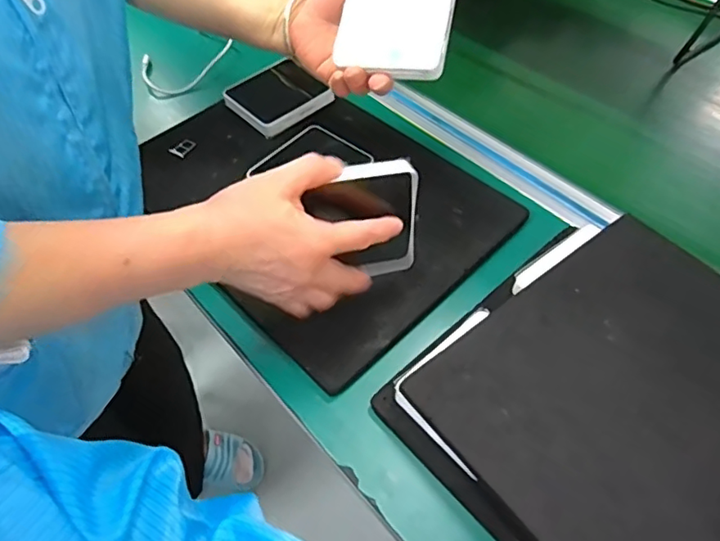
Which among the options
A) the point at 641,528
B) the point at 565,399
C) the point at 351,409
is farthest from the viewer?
the point at 351,409

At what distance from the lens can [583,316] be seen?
1.338 feet

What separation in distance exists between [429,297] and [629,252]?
0.160 m

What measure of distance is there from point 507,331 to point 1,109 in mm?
352

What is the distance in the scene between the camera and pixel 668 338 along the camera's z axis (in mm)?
389

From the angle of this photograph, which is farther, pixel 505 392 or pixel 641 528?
pixel 505 392

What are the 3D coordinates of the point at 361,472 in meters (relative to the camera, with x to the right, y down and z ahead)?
(0.001, 0.138, 0.387)

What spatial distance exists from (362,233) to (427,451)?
15.2cm

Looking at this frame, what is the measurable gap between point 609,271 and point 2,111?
425 millimetres

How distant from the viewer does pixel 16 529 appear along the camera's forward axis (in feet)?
0.768

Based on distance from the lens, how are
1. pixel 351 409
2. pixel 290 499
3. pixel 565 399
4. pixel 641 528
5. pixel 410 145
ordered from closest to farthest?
pixel 641 528 < pixel 565 399 < pixel 351 409 < pixel 410 145 < pixel 290 499

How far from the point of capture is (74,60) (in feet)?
1.200

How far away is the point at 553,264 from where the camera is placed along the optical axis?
0.445 meters

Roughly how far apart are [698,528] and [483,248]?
0.244 metres

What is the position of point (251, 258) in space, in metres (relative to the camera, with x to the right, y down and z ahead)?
(-0.067, -0.008, 0.339)

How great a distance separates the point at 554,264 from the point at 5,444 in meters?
0.387

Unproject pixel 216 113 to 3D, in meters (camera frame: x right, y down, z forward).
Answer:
(-0.160, -0.175, 0.606)

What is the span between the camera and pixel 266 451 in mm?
1121

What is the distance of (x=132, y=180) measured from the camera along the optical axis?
47.4 cm

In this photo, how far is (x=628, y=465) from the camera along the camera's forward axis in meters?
0.343

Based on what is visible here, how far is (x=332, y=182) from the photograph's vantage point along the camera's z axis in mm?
370

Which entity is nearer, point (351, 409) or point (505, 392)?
point (505, 392)

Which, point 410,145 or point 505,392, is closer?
point 505,392
